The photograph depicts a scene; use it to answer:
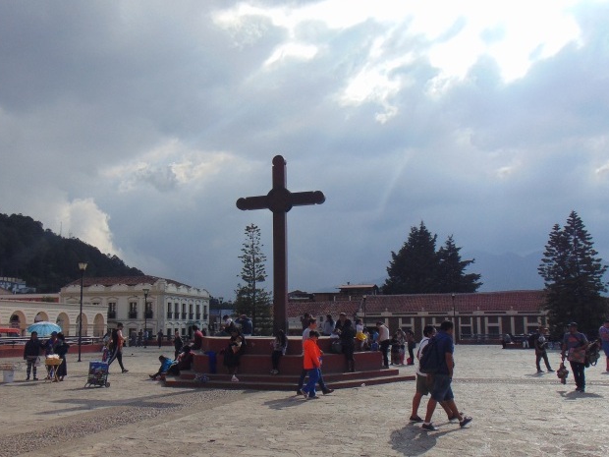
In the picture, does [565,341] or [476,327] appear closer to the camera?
[565,341]

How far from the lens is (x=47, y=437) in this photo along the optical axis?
733 centimetres

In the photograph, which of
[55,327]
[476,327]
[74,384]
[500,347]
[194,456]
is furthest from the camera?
[476,327]

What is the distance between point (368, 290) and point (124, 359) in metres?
48.5

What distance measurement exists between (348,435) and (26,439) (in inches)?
154

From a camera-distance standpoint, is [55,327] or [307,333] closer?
[307,333]

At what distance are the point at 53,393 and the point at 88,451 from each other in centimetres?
673

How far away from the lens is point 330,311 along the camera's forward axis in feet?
185

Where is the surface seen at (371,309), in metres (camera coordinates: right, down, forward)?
(6.21, 7.48, 57.02)

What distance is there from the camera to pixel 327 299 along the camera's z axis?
69.2m

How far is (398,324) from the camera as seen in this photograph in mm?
55250

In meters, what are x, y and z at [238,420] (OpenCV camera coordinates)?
(-0.95, 2.75, 8.69)

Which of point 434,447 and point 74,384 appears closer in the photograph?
point 434,447

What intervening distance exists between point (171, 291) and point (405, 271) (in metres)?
26.8

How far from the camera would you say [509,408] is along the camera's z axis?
32.8ft

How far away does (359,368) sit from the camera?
1461 centimetres

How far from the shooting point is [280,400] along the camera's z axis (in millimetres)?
11033

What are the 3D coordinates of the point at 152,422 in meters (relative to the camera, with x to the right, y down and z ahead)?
(-2.15, 2.74, 8.51)

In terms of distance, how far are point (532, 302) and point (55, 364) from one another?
154 ft

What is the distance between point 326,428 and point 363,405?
257 centimetres

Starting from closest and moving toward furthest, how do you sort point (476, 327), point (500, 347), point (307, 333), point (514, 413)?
point (514, 413) < point (307, 333) < point (500, 347) < point (476, 327)

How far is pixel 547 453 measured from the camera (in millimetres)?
6621

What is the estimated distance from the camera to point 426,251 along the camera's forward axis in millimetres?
71437
